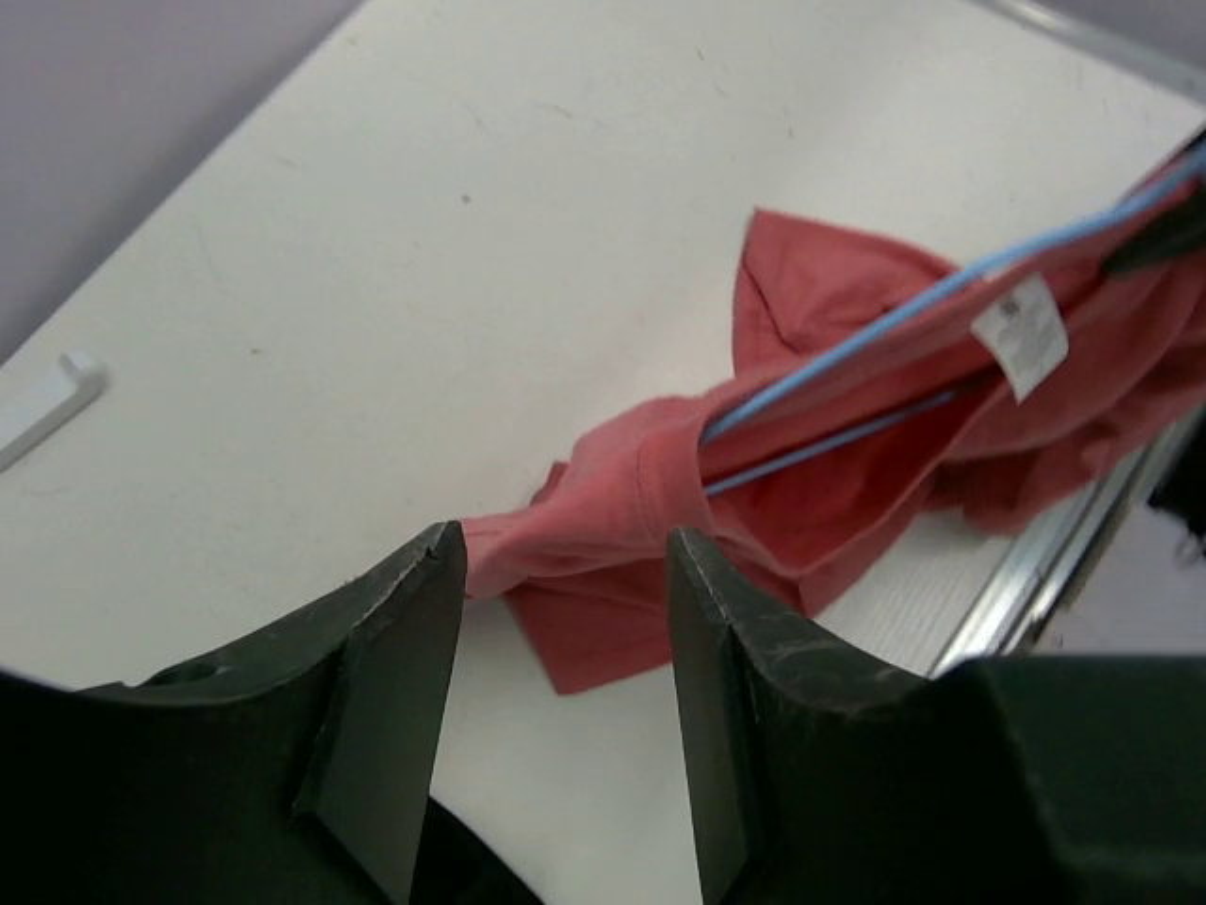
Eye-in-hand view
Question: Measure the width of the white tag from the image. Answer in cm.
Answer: 2.5cm

